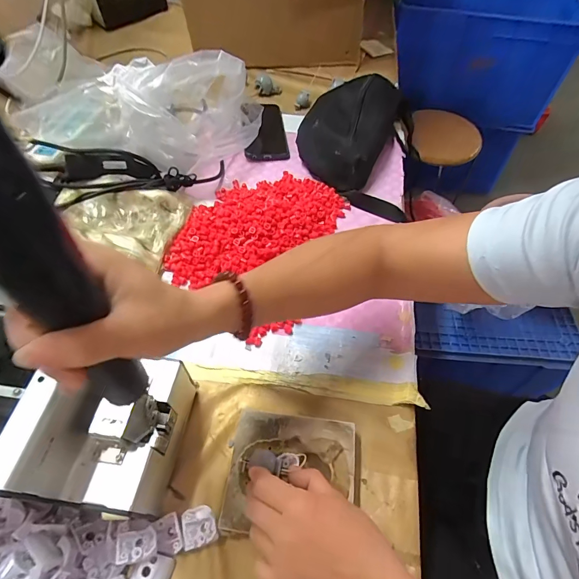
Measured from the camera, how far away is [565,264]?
0.758 feet

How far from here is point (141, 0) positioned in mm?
1162

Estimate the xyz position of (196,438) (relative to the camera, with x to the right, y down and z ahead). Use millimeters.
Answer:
(-95, 153, 377)

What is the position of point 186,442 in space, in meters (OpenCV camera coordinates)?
(-0.105, 0.156, 0.374)

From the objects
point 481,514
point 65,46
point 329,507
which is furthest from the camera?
point 65,46

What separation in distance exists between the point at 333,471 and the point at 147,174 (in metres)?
0.493

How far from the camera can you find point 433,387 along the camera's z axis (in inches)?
19.62

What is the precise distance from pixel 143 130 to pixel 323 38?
0.626m

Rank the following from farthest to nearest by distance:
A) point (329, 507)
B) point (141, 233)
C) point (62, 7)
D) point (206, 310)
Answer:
1. point (62, 7)
2. point (141, 233)
3. point (329, 507)
4. point (206, 310)

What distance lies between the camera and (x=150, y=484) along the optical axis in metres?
0.343

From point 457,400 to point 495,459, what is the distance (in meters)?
0.098

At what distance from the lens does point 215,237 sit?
20.02 inches

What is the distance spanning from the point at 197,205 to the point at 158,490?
397 mm

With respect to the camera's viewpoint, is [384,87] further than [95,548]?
Yes

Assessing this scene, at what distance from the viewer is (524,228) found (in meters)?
0.253

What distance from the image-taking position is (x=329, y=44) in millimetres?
936

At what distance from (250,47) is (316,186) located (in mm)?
712

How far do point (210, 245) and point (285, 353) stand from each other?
0.185 meters

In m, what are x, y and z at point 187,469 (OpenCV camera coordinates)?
(-0.099, 0.176, 0.358)

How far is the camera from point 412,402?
393mm

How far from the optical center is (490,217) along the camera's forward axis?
0.276m

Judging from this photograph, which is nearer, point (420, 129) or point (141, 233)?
point (141, 233)

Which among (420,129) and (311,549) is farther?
(420,129)
